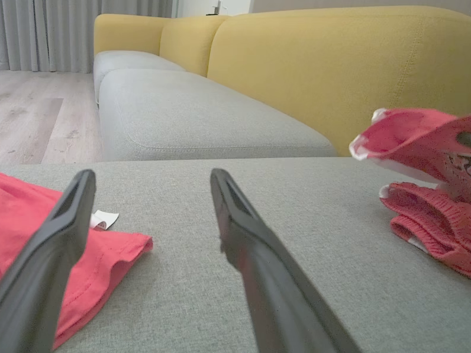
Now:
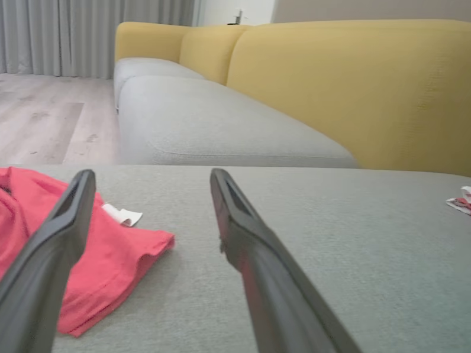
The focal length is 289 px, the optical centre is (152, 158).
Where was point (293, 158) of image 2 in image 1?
[274, 148]
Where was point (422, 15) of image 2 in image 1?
[397, 2]
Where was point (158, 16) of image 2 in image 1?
[136, 8]
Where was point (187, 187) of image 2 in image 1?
[167, 183]
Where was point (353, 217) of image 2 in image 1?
[335, 208]
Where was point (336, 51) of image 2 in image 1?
[314, 40]
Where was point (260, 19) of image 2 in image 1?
[238, 9]
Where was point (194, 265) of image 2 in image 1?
[173, 268]
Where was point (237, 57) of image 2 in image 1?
[217, 47]
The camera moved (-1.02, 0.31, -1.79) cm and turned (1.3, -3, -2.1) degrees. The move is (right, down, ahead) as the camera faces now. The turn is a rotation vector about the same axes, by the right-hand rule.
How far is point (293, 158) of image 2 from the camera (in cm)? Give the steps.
Match in image 1: (274, 148)
Lens distortion: small
Corrected for the turn = (274, 148) rotated by (-1.3, 3, 2.1) degrees = (292, 159)
Disparity in x = 292 - 293 = -1 px, too small to triangulate
Estimated depth ~ 69.4 cm
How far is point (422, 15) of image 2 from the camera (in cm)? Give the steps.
Match in image 1: (397, 2)
Lens distortion: too large to triangulate
Estimated depth ~ 91.2 cm
